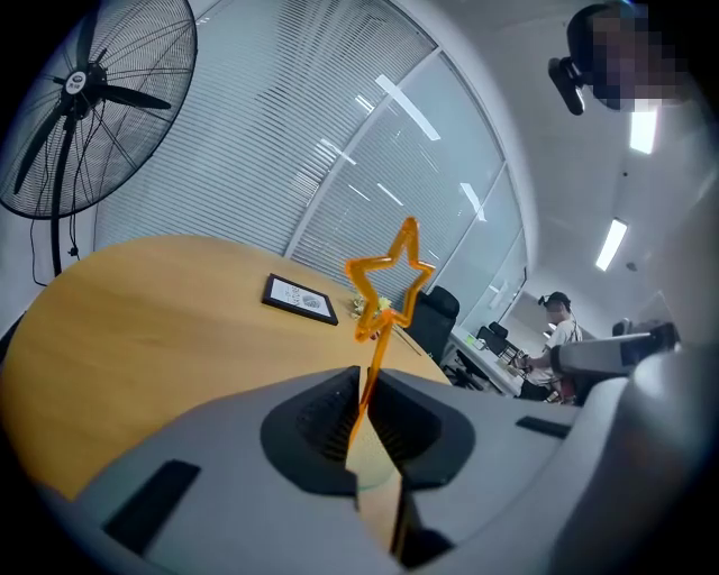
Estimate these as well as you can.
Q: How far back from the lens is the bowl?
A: bowl not found
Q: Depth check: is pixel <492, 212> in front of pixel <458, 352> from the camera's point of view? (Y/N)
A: Y
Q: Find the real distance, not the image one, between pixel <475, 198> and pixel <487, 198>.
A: 180 mm
